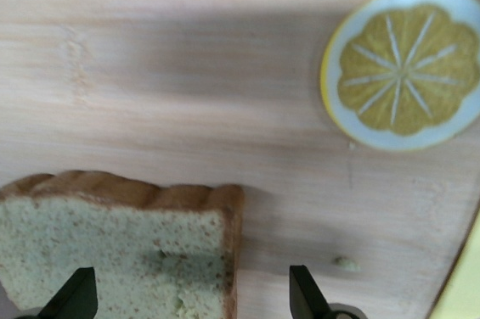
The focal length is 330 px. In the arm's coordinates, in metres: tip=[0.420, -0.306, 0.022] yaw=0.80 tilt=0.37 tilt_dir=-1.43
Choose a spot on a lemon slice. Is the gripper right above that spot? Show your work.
Lemon slice: pixel (405, 66)
Spot straight below the gripper: (193, 271)
Error right in the image ≈ 0.080 m
Error up in the image ≈ 0.101 m
Image right, in the arm's axes = (cos(yaw), sin(yaw)) = (cos(0.80), sin(0.80)) = (0.697, 0.717)
Image up, in the arm's axes = (-sin(yaw), cos(yaw)) = (-0.717, 0.697)
Move = error right × image right + error up × image up = 0.080 × (0.697, 0.717) + 0.101 × (-0.717, 0.697) = (-0.017, 0.128) m
Goal = tip + move = (0.420, -0.306) + (-0.017, 0.128) = (0.403, -0.178) m
Length of the move = √((-0.017)² + 0.128²) = 0.129 m
Lined up (within 0.02 m)? 0.129 ≥ 0.02, so no
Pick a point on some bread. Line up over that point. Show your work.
Bread: pixel (111, 274)
Spot straight below the gripper: (193, 271)
Error right in the image ≈ -0.045 m
Error up in the image ≈ -0.009 m
Image right, in the arm's axes = (cos(yaw), sin(yaw)) = (cos(0.80), sin(0.80)) = (0.697, 0.717)
Image up, in the arm's axes = (-sin(yaw), cos(yaw)) = (-0.717, 0.697)
Move = error right × image right + error up × image up = -0.045 × (0.697, 0.717) + (-0.009) × (-0.717, 0.697) = (-0.025, -0.039) m
Goal = tip + move = (0.420, -0.306) + (-0.025, -0.039) = (0.395, -0.345) m
Length of the move = √((-0.025)² + (-0.039)²) = 0.046 m
Lined up already (within 0.02 m)? 0.046 ≥ 0.02, so no
